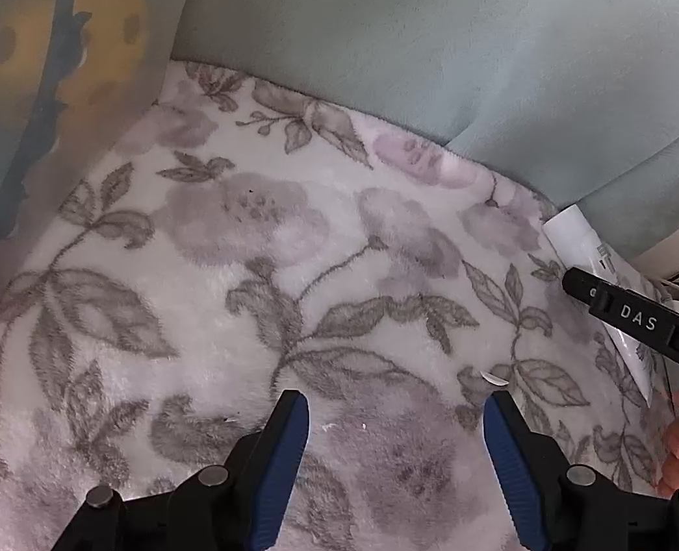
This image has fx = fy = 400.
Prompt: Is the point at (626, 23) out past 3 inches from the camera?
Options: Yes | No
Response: Yes

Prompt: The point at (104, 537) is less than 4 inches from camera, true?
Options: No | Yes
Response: Yes

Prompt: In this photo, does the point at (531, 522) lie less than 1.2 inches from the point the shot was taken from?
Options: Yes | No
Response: No

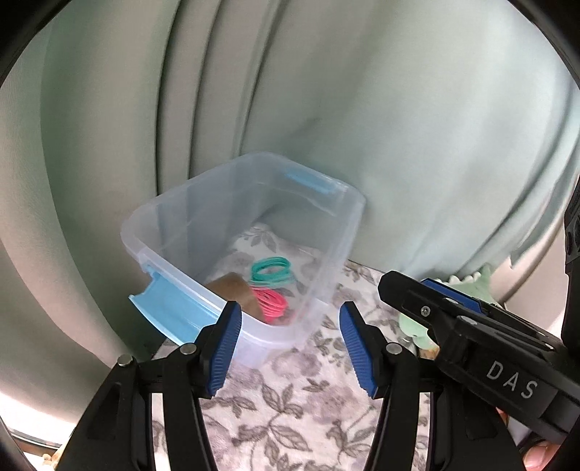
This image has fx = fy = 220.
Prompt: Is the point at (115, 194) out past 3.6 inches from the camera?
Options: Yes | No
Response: Yes

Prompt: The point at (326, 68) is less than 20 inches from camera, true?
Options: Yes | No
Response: Yes

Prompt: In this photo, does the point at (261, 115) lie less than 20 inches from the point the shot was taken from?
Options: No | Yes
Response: Yes

